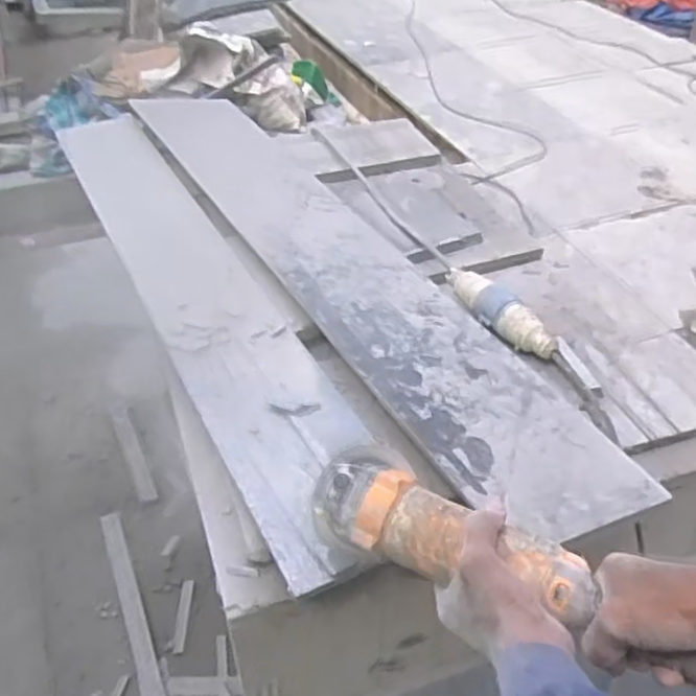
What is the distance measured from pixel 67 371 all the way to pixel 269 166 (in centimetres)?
117.6

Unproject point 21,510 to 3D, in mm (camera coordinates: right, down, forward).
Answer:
(-755, 376, 1720)

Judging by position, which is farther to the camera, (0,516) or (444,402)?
(0,516)

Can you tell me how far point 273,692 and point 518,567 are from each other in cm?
40.6

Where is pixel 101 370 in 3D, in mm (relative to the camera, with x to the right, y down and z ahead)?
(-700, 64, 2118)

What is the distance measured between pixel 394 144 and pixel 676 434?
839mm

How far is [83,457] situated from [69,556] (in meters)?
0.305

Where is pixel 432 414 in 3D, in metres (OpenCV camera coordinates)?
(0.090, 0.071, 0.796)

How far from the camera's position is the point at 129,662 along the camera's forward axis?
4.683 ft

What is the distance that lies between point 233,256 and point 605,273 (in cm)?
173.0

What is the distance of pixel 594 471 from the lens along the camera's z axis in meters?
0.769

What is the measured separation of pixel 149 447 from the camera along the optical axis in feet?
5.884

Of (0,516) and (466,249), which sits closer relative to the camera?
(466,249)

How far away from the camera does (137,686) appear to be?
140.0 centimetres

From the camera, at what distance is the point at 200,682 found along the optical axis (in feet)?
4.584

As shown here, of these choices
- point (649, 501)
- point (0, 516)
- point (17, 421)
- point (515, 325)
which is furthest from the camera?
point (17, 421)

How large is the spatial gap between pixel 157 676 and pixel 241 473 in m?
0.835

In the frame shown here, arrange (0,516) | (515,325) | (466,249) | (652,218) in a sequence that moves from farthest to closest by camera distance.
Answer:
(652,218) → (0,516) → (466,249) → (515,325)

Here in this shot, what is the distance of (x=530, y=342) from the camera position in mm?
918

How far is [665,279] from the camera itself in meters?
2.470

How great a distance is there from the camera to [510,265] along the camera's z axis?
1.115 m

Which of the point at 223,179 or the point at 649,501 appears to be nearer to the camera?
the point at 649,501

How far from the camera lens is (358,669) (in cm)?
86.6
